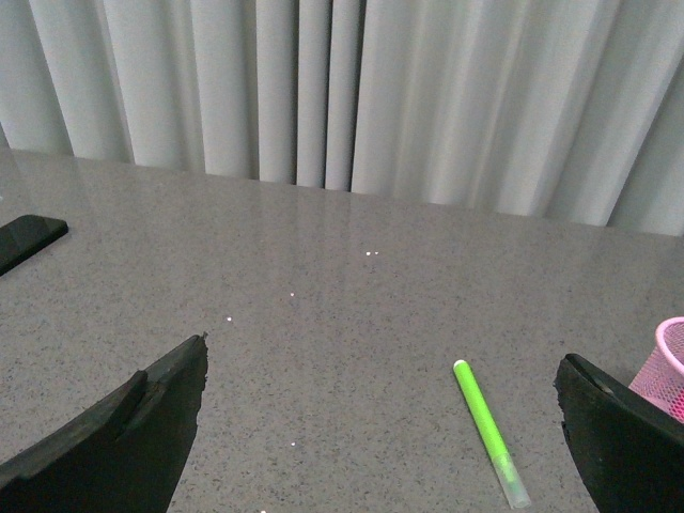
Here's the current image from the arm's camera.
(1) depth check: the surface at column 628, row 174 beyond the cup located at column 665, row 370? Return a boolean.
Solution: true
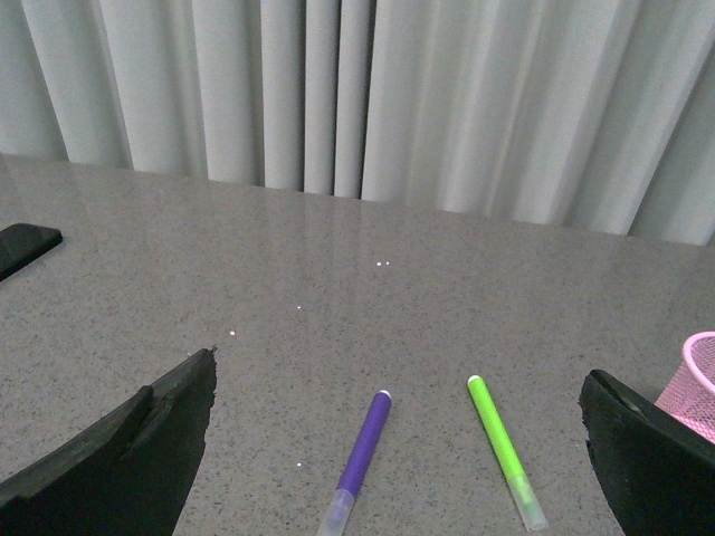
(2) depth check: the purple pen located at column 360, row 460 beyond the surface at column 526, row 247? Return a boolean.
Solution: false
